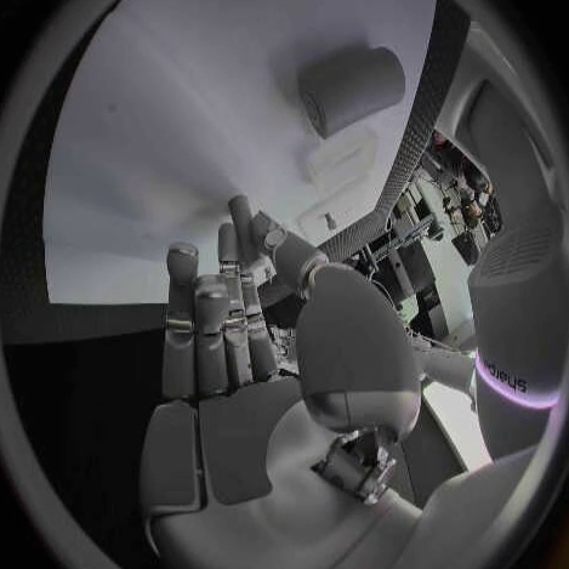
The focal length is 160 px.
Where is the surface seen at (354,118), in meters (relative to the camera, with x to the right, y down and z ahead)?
(0.039, -0.074, 0.068)

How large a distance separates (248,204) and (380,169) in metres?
0.19

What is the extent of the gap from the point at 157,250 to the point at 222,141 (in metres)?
0.10

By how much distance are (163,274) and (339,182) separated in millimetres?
225

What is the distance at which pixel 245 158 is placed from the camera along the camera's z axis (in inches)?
3.92

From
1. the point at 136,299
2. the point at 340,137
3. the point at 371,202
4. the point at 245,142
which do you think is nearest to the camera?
the point at 245,142

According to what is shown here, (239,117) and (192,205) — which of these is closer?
(239,117)

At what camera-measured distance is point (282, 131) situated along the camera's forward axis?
0.09 meters

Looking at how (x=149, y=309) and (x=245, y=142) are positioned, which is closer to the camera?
(x=245, y=142)

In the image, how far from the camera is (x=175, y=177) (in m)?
0.08

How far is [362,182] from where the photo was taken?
19.6 centimetres

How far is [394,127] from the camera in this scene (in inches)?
4.75

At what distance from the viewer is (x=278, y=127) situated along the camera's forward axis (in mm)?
90

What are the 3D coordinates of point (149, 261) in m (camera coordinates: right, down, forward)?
(-0.131, -0.018, 0.126)

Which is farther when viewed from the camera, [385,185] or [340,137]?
[385,185]

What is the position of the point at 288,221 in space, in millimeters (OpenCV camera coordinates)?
(5, -66, 205)

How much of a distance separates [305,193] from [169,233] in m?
0.14

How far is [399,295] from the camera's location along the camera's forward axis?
1107 mm

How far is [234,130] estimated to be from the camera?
0.257 feet

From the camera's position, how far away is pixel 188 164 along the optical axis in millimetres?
80

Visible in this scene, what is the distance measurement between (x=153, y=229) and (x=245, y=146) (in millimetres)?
87

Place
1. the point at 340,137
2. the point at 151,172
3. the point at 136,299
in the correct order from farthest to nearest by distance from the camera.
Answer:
the point at 136,299 > the point at 340,137 > the point at 151,172

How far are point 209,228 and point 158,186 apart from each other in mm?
64
